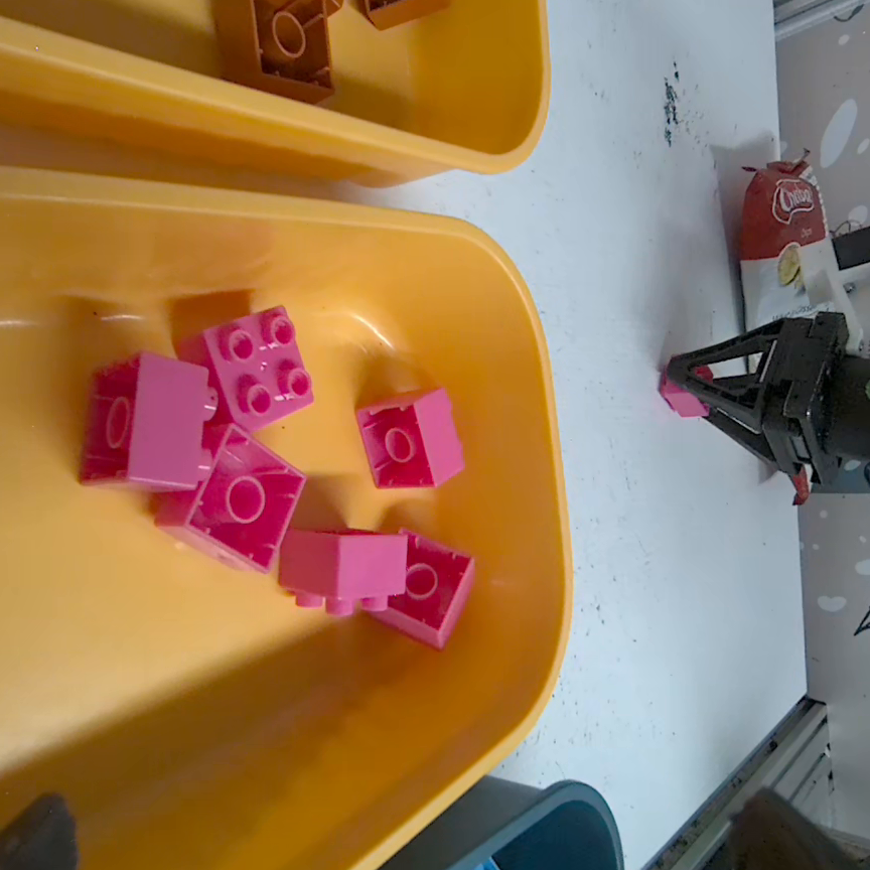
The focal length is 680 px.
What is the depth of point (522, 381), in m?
0.254
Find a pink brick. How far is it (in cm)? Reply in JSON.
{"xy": [342, 569], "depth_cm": 21.7}
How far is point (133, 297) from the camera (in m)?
0.199
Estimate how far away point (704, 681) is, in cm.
51.1
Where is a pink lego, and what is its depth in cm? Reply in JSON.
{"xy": [410, 439], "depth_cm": 25.5}
